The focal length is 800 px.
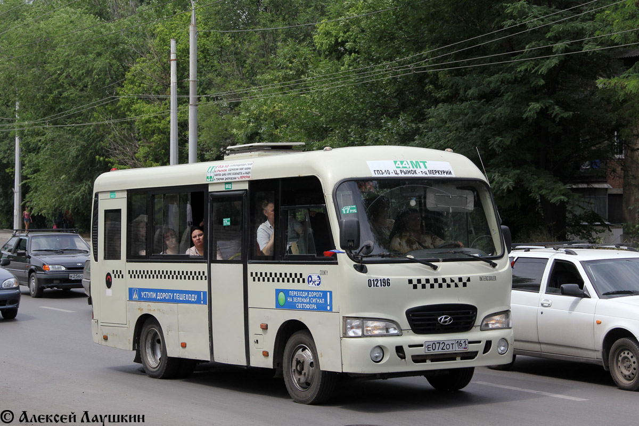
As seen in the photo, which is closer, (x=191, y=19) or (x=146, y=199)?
(x=146, y=199)

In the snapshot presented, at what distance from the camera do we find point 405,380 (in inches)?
416

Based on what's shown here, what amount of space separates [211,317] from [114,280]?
2.47 metres

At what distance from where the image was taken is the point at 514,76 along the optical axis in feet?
73.4

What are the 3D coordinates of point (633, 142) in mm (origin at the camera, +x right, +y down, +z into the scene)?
(9662, -2155, 24672)

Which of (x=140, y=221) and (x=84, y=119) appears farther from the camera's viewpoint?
(x=84, y=119)

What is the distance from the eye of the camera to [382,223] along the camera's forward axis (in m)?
8.43

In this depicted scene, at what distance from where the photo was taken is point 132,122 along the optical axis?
155 ft

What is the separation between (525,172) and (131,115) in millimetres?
29080

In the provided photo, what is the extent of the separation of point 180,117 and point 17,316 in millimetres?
26840

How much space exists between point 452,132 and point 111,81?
3150cm

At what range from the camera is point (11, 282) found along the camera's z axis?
698 inches

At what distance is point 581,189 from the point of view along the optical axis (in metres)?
28.0

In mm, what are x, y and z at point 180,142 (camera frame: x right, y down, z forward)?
(-8122, -4084, 46750)

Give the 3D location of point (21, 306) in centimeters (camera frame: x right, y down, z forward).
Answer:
(-770, 241, 2069)

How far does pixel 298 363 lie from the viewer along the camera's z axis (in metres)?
8.75

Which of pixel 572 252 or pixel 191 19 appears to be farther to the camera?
pixel 191 19

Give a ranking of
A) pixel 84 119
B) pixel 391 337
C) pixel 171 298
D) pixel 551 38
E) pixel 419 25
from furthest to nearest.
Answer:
pixel 84 119 > pixel 419 25 > pixel 551 38 > pixel 171 298 > pixel 391 337

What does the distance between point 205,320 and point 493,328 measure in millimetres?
3587

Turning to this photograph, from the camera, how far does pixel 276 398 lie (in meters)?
9.19

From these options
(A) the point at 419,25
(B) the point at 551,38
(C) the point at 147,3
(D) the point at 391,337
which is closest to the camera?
(D) the point at 391,337

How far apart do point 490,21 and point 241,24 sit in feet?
89.4

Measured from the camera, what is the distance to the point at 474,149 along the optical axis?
22734 mm
